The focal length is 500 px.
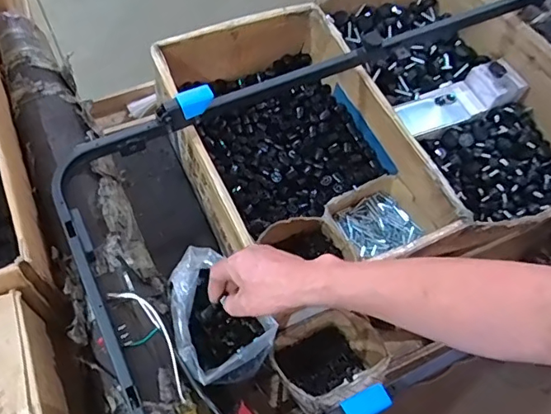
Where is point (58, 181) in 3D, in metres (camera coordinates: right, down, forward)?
(-0.306, -0.036, 0.682)

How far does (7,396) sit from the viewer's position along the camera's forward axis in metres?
0.531

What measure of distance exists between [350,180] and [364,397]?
463 mm

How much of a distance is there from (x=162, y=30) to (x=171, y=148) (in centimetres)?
103.7

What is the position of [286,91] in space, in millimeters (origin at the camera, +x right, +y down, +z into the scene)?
(20, -238, 1045)

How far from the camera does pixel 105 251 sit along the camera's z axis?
67.4cm

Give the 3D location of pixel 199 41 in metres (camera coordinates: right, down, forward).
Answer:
(-0.146, -0.313, 0.942)

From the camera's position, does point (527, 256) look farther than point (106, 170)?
Yes

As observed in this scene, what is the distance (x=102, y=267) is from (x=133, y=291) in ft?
0.179

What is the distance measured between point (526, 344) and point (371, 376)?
342 millimetres

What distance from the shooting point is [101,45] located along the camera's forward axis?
192.2 centimetres

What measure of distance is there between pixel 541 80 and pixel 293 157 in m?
0.508

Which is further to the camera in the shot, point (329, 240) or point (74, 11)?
point (74, 11)

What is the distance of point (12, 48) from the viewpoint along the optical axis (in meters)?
0.844

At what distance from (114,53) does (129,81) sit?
12.8 cm

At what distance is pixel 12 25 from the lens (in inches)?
33.78

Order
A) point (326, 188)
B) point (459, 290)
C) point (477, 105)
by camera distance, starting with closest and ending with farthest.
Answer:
1. point (459, 290)
2. point (326, 188)
3. point (477, 105)

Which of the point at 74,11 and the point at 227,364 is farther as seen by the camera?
the point at 74,11

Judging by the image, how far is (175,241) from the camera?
918 mm

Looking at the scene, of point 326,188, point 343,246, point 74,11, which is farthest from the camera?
point 74,11

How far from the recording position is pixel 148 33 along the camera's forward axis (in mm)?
1857

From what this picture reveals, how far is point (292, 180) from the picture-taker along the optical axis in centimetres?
94.8

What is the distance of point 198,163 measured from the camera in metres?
0.806
